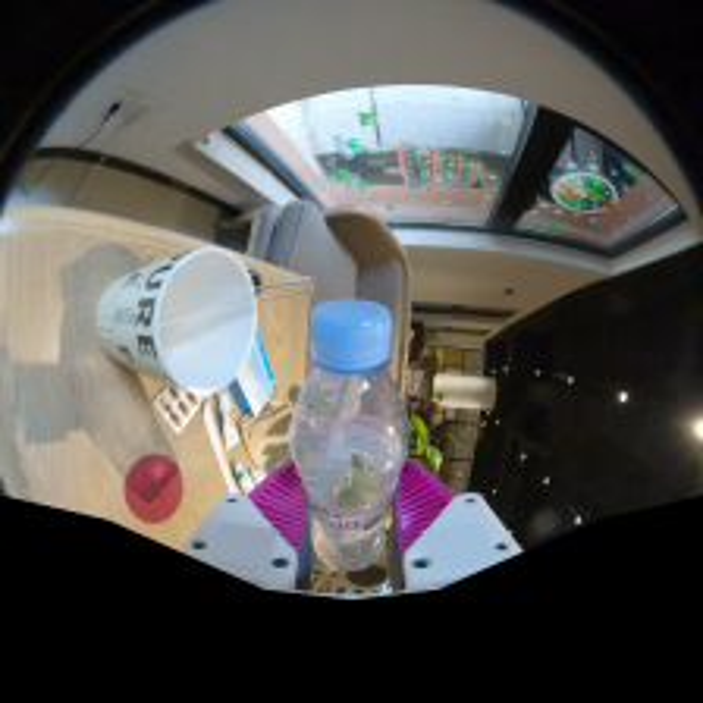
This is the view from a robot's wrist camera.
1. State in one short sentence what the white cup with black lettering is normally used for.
It is normally used for holding drinks.
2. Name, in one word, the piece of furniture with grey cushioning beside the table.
Chair
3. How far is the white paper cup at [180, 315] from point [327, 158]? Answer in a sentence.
A string stretched from the white paper cup at [180, 315] to point [327, 158] would measure 107.7 centimeters.
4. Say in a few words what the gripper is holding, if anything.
A clear plastic bottle
